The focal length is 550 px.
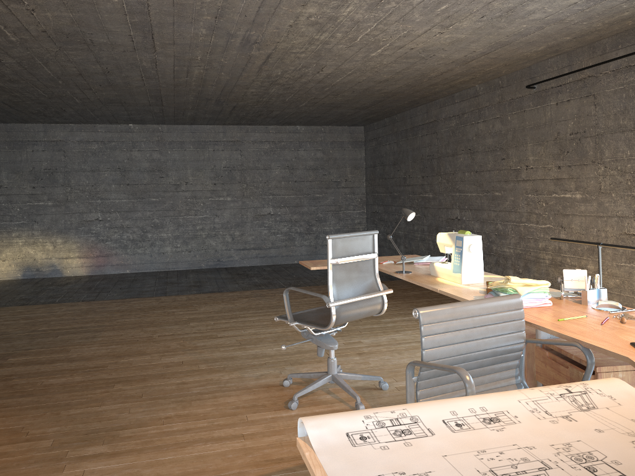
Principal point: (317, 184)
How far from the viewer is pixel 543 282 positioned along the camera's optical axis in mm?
2413

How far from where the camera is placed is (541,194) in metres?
5.55

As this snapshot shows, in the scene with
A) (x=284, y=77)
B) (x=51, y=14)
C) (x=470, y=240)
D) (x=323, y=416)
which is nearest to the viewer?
(x=323, y=416)

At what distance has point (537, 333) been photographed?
98.1 inches

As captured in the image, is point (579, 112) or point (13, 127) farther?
point (13, 127)

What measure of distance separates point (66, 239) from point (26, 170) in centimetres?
132

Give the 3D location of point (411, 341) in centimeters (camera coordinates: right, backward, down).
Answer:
(78, -453, 130)

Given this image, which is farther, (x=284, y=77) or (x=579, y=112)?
(x=284, y=77)

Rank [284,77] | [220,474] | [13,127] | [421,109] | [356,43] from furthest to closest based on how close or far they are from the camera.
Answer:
[13,127] → [421,109] → [284,77] → [356,43] → [220,474]

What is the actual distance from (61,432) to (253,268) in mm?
6870

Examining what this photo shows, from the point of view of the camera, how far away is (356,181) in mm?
10637

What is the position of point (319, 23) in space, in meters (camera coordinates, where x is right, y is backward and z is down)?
(0.02, -4.07, -1.20)

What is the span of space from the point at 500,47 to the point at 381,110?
3.77 m

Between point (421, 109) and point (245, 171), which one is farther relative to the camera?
point (245, 171)

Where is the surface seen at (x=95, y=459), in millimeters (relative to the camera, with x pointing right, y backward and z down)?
(-1067, -2627, 1319)

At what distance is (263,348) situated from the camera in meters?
4.43

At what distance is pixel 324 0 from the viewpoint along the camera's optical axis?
3588 mm

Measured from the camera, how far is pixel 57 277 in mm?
9214

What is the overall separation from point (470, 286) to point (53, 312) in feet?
16.1

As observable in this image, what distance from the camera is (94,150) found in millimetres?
9449

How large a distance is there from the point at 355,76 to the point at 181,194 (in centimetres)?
494

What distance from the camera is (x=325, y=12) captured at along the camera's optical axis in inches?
151

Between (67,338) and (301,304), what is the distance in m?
2.41
